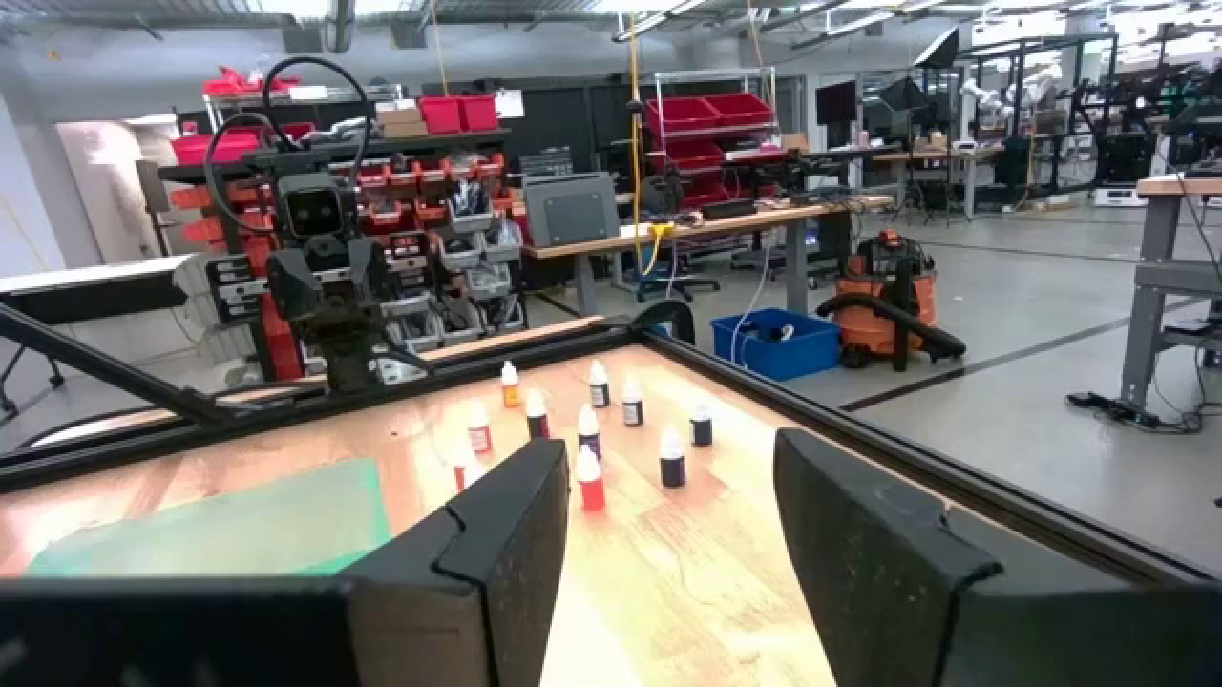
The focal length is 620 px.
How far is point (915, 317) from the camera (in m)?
2.761
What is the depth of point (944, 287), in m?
4.085
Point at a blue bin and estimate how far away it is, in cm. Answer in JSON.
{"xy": [799, 355], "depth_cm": 282.9}
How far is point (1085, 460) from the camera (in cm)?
192.9
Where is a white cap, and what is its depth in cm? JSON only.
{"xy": [587, 470], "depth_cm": 45.1}
